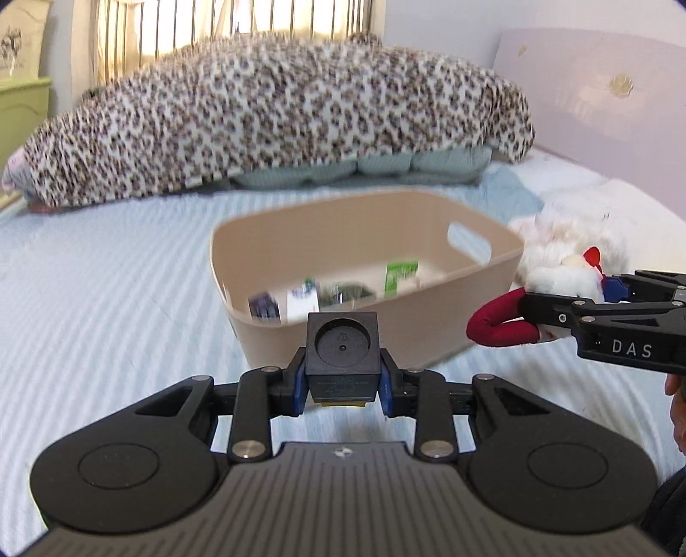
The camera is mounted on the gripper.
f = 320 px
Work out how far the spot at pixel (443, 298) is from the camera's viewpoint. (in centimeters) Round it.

24 cm or so.

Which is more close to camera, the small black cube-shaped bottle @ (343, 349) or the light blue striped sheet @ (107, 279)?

The small black cube-shaped bottle is closer.

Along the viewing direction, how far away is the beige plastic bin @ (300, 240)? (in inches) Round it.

The depth is 15 in.

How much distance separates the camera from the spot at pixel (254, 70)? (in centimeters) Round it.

The camera is 59 cm from the spot at pixel (254, 70).

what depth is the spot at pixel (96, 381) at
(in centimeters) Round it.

It's about 25 cm away.

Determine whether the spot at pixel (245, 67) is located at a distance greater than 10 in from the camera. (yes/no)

Yes

